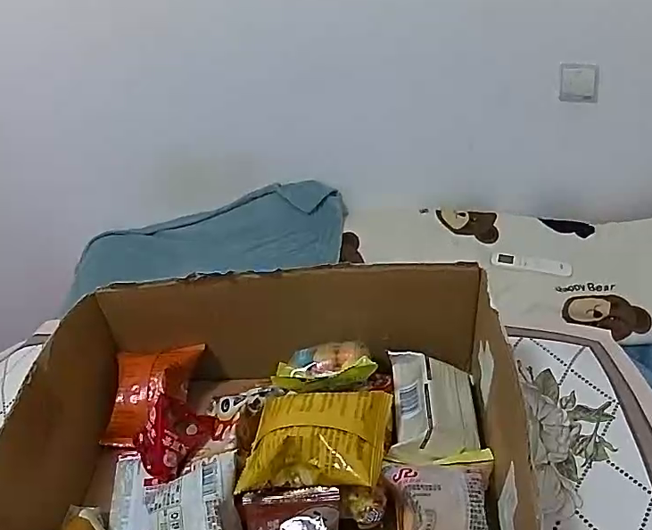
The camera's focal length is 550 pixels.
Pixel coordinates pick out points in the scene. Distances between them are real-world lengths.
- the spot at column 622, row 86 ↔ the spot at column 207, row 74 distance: 95.4 centimetres.
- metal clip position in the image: Not visible.
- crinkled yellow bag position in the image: column 322, row 437
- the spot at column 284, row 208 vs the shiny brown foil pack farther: The spot at column 284, row 208.
